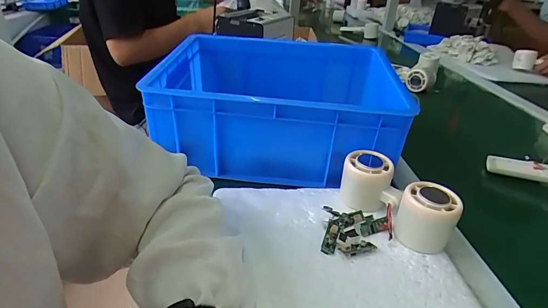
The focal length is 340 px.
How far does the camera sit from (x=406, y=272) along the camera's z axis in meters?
0.33

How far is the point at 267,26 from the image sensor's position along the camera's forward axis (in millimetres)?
711

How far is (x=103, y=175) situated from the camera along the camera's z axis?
0.802 ft

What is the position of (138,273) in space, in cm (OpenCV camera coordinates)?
(-10.5, 9.3, 26.5)

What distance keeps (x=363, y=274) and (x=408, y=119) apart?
181 millimetres

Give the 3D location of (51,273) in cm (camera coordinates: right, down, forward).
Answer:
(-13.2, 7.1, 20.3)

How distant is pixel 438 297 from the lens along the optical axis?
1.007ft

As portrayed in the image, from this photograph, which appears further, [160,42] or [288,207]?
[160,42]

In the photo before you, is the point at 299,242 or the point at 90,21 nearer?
the point at 299,242

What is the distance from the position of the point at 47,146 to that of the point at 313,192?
299 mm

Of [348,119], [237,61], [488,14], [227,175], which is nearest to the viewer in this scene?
[348,119]

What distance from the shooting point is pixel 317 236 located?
36.7 centimetres

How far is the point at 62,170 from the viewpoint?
0.21 metres

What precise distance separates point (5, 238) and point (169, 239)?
0.367 ft

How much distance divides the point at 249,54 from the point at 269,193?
297mm

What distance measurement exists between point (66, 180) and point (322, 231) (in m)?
0.25

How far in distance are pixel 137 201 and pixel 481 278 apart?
331 millimetres

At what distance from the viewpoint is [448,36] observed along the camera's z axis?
1.23 m

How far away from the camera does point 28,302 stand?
0.634 feet

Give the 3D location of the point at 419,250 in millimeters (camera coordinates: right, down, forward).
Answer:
(150, 100, 352)

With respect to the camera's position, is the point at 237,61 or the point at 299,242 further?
the point at 237,61

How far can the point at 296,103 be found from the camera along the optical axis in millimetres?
385

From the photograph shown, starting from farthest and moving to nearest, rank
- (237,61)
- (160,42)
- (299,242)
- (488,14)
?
1. (488,14)
2. (160,42)
3. (237,61)
4. (299,242)
